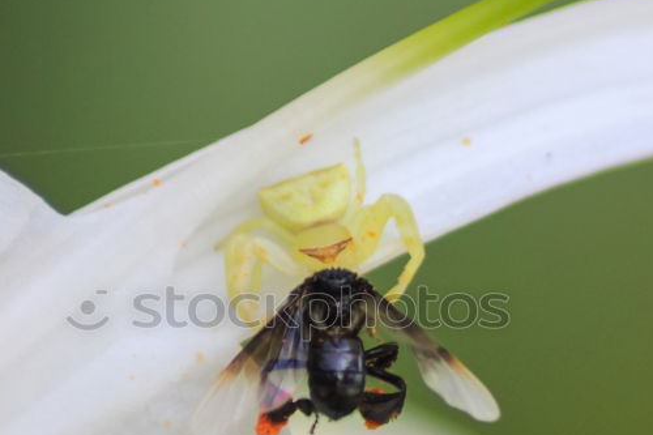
Q: So how far away from us is the black bee in this picture? No need to be exact. Answer in a sentence.
A: It's about 10 cm away.
Q: Is the yellow crab spider at less than 4 cm from the camera? Write 1 for yes and 0 for no.
A: 0
Q: Which sits further from the lens, the surface at (295,338) or the surface at (617,227)? Answer in a sentence.
A: That's the surface at (617,227).
Q: Depth to the surface at (115,431), please. No need to be exact. Tell me briefly.
A: Maybe 9 cm.
Q: What distance separates the black bee at (333,362) from the yellow crab spider at (315,231)? No need to be exact. Tell me briefly.
A: About 1 cm.
